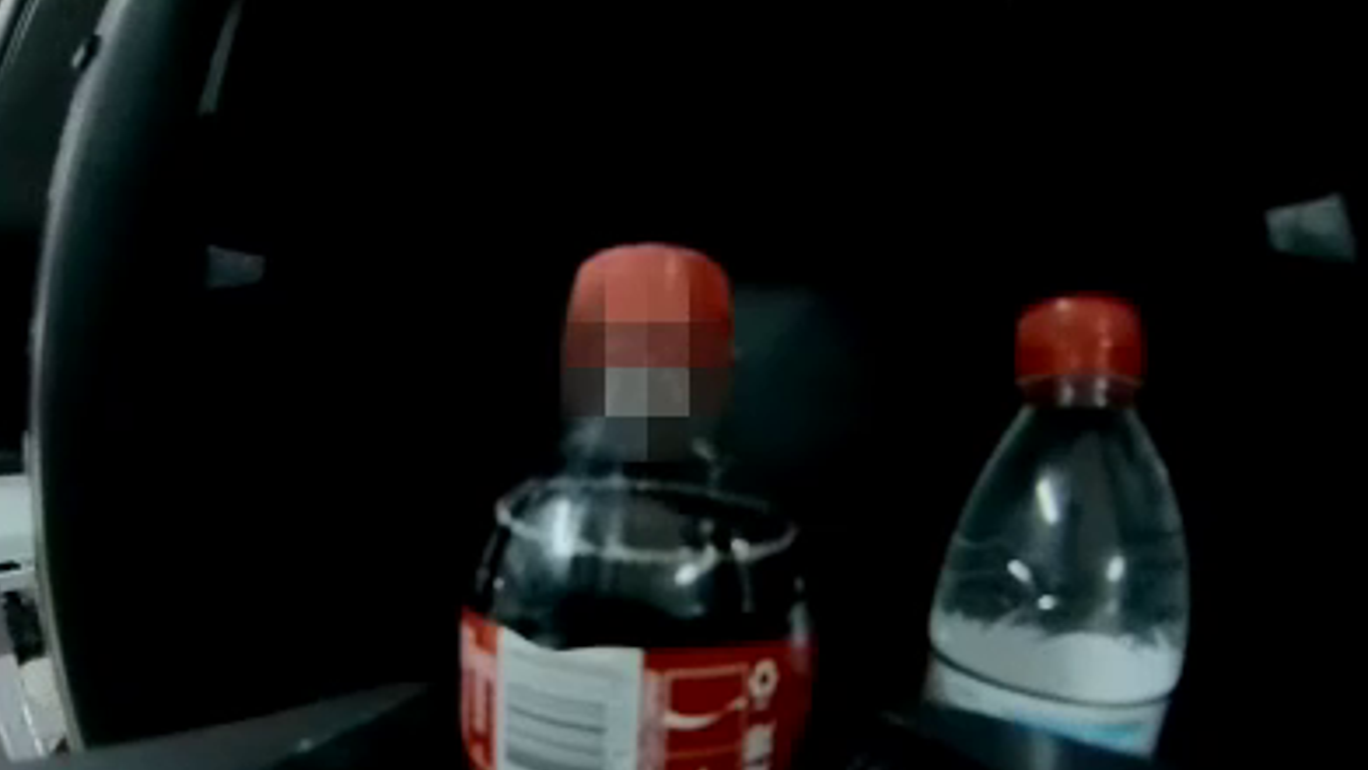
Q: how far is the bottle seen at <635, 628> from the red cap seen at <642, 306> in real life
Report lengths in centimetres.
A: 5.0 cm.
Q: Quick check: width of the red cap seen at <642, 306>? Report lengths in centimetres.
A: 2.7 cm.
